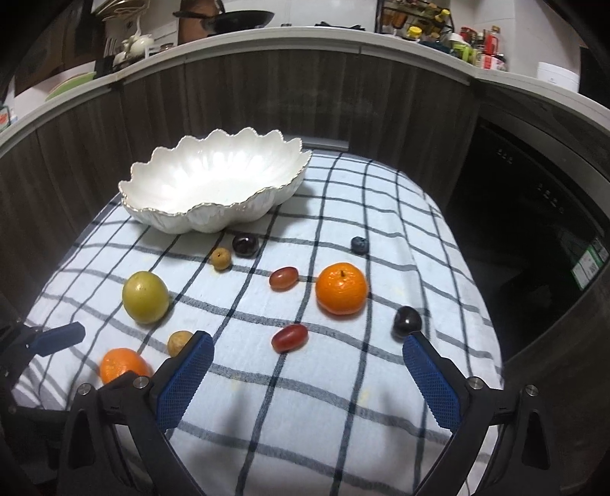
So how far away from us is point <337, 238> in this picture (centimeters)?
Roughly 27.8 centimeters.

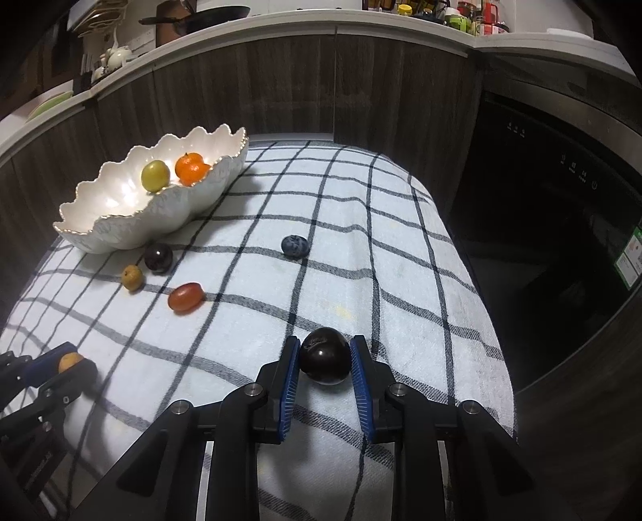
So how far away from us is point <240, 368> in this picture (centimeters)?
Roughly 13.4 centimeters.

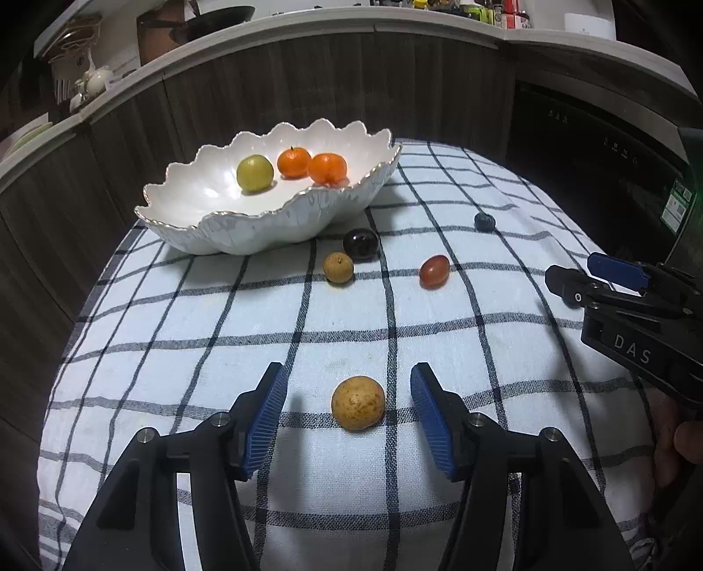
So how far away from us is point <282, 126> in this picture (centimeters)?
Roughly 33.9 centimeters.

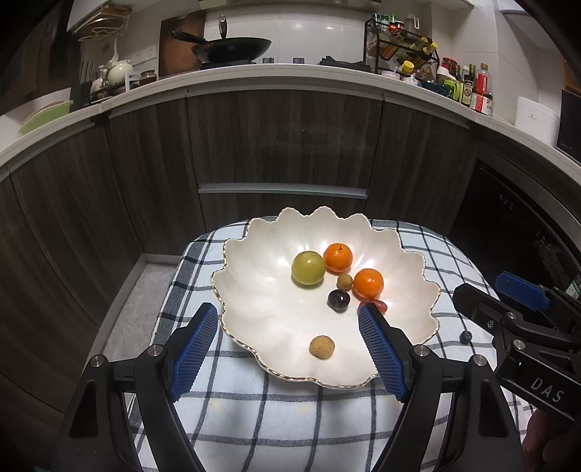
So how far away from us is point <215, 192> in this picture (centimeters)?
Roughly 73.2 centimeters.

